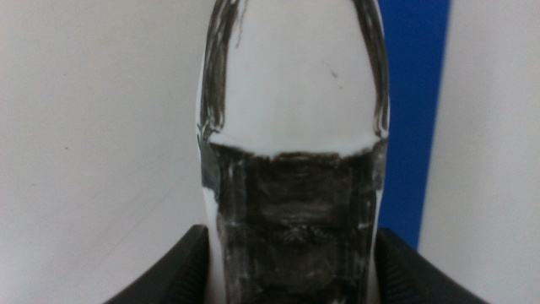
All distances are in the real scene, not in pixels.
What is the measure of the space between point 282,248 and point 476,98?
151 mm

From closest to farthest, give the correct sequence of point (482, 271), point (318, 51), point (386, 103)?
point (318, 51), point (386, 103), point (482, 271)

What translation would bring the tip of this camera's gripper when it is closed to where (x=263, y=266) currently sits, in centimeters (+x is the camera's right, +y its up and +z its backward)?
(-0.8, 0.7, 3.4)

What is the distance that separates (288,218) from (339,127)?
0.023 metres

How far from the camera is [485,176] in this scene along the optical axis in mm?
197

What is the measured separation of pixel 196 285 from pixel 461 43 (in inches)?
6.39

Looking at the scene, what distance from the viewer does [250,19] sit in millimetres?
82

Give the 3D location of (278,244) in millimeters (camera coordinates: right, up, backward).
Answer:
(3, -20, -84)

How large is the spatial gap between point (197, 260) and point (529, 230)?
19.2cm

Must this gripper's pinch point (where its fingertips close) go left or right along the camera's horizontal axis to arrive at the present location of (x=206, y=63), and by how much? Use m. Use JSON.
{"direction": "left", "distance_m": 0.021}

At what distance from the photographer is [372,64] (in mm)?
168

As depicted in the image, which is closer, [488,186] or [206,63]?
[206,63]

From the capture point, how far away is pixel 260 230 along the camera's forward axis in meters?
0.084

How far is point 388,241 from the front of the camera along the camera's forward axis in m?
0.103

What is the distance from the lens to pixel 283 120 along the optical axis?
8.2 centimetres

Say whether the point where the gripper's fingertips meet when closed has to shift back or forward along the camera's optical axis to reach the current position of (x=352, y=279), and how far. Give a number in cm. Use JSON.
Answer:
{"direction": "back", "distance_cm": 3.4}

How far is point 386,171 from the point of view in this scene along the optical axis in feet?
0.628

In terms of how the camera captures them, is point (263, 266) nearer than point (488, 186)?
Yes

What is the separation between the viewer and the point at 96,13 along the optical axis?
16.6cm

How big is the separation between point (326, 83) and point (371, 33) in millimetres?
96

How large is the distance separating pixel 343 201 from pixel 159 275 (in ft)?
0.146

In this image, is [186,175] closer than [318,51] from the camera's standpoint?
No

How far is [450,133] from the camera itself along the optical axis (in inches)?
7.53

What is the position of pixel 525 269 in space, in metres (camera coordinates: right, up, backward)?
(0.144, -0.064, -0.210)

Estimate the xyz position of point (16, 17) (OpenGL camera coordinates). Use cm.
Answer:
(-10.6, 5.9, -16.4)

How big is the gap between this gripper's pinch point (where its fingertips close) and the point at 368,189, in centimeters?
6.6

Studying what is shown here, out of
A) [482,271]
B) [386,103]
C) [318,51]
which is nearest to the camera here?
[318,51]
